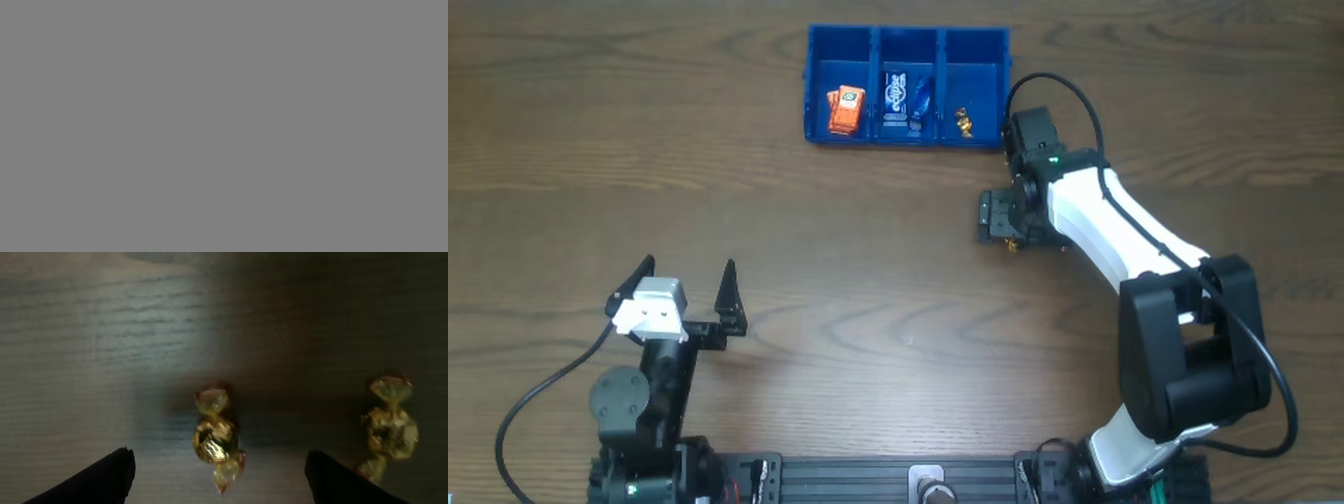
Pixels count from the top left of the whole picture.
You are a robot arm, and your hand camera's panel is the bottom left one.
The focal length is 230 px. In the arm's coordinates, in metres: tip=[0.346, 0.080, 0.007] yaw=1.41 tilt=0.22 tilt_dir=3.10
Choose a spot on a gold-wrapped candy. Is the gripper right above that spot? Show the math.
Gold-wrapped candy: pixel (215, 437)
Spot straight below the gripper: (223, 443)
Offset right in the picture ≈ -0.003 m
Offset up in the picture ≈ 0.001 m
Picture right, in the arm's axes = (cos(yaw), sin(yaw)) = (cos(1.41), sin(1.41)) = (0.160, 0.987)
Picture up, in the arm's axes = (-sin(yaw), cos(yaw)) = (-0.987, 0.160)
Move = offset right · picture right + offset up · picture up = -0.003 · (0.160, 0.987) + 0.001 · (-0.987, 0.160) = (-0.001, -0.003) m
Goal = tip + move = (0.346, 0.080) + (-0.001, -0.003) = (0.345, 0.077) m
Distance to move = √((-0.001)² + (-0.003)²) = 0.003 m
Lined up (within 0.02 m)? 0.003 < 0.02, so yes
